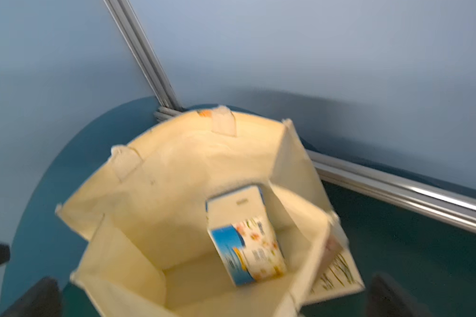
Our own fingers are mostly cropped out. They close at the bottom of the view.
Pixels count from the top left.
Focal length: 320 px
What left-right shift would put the TCP in line with the canvas bag seen at (147,273)? (in cm) Left 9.2 cm
Determine if the end effector, advanced 10 cm along its pointing direction, would still be short of the canvas bag seen at (147,273). (Y/N) Y
